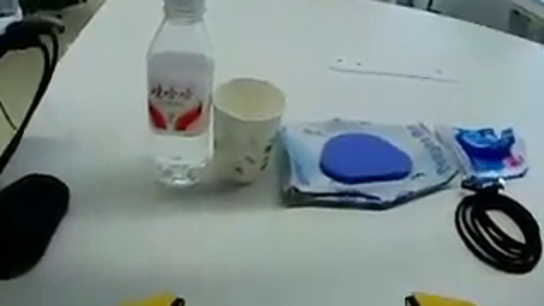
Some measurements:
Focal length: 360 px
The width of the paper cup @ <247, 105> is 5.2 centimetres.
